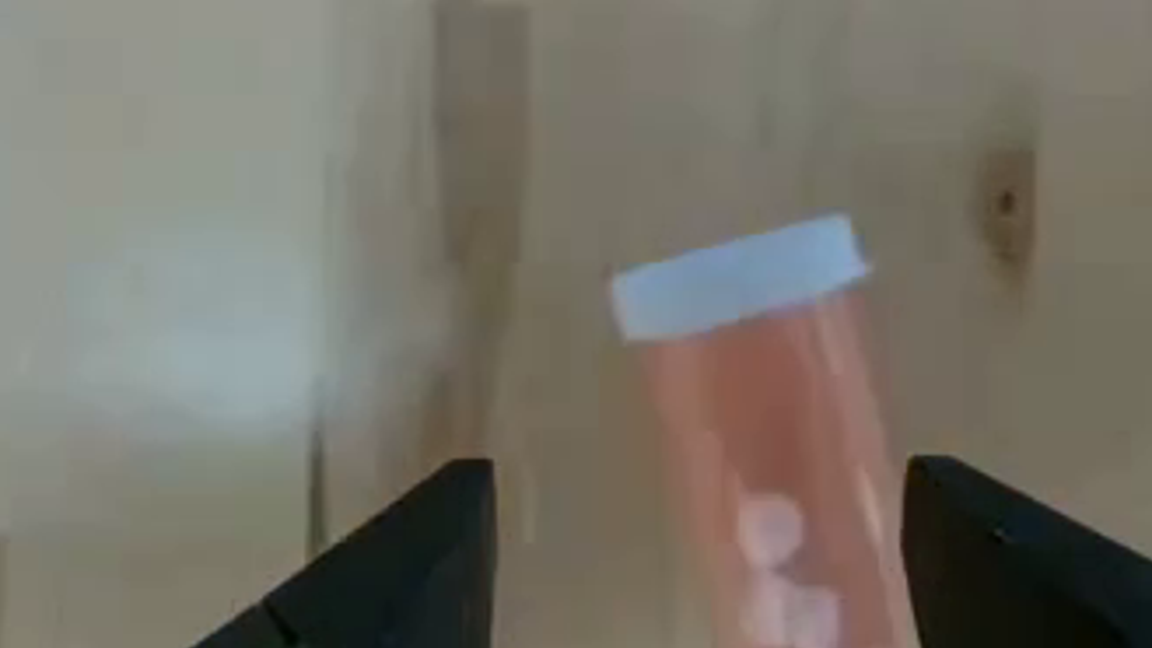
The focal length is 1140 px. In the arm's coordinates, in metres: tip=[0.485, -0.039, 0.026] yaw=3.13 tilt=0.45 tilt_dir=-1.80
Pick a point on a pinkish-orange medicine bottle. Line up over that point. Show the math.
Pinkish-orange medicine bottle: pixel (740, 313)
Going straight down, the gripper lands at: (688, 497)
Offset right in the picture: about 0.005 m
Offset up in the picture: about 0.021 m
Picture right, in the arm's axes = (cos(yaw), sin(yaw)) = (cos(3.13), sin(3.13)) = (-1.000, 0.012)
Picture up, in the arm's axes = (-sin(yaw), cos(yaw)) = (-0.012, -1.000)
Move = offset right * picture right + offset up * picture up = 0.005 * (-1.000, 0.012) + 0.021 * (-0.012, -1.000) = (-0.005, -0.021) m
Goal = tip + move = (0.485, -0.039) + (-0.005, -0.021) = (0.480, -0.060) m
Length of the move = sqrt((-0.005)^2 + (-0.021)^2) = 0.022 m
Lined up before moving (within 0.02 m)? 0.022 >= 0.02, so no
